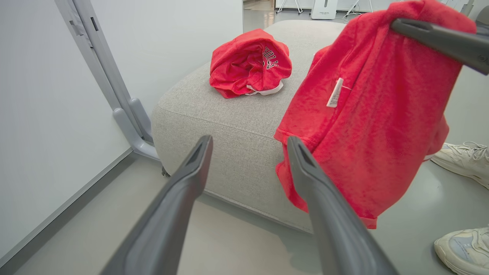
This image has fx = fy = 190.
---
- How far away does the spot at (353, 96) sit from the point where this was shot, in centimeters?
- Roughly 17.6 cm.
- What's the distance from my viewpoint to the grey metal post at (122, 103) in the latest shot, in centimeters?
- The grey metal post at (122, 103) in the latest shot sits about 62.8 cm away.
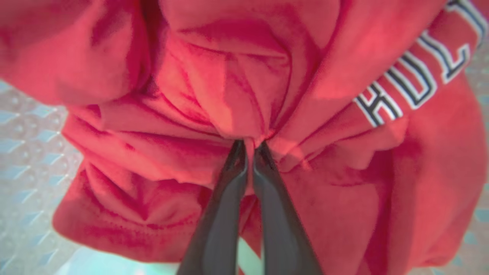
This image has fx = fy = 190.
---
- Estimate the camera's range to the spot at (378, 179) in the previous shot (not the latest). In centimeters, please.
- It's about 19.5 cm away.
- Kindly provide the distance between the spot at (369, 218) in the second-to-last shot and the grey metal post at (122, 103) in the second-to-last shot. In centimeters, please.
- I get 72.5 cm.
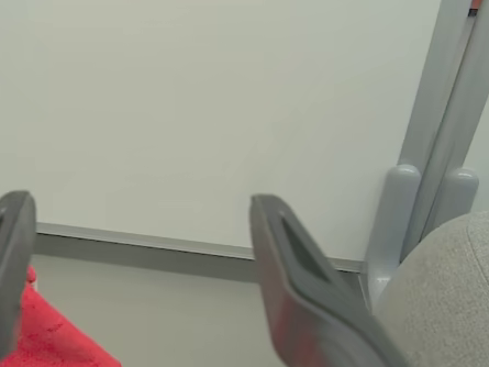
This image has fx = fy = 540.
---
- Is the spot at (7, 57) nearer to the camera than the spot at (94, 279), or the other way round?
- The spot at (7, 57) is in front.
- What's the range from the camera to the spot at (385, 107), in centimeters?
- That's 69.8 cm.
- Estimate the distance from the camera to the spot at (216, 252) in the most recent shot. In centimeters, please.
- I'd estimate 80.6 cm.
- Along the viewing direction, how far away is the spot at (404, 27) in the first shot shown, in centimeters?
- Roughly 15.1 cm.
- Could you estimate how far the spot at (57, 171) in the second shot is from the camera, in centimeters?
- 17.2 cm.
